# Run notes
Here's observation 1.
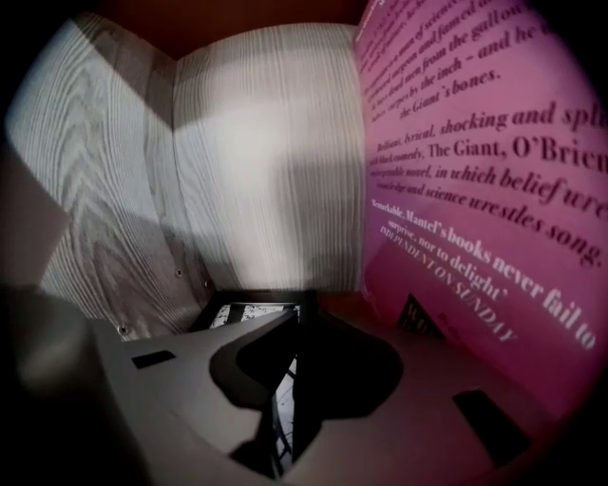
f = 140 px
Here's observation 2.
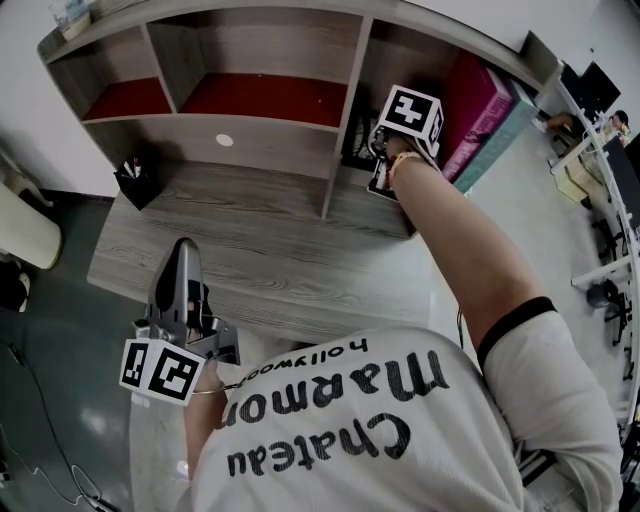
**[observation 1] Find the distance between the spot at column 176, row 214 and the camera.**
Roughly 0.091 m.

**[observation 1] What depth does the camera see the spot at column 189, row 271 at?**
Roughly 0.103 m.

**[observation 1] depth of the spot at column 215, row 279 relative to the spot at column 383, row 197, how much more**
Roughly 0.044 m.

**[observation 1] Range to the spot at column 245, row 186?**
Roughly 0.099 m.

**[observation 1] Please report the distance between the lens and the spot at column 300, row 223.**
Roughly 0.114 m.

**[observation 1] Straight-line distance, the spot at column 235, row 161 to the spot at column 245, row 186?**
Roughly 0.020 m.

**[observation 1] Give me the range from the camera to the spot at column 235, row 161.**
Roughly 0.091 m.

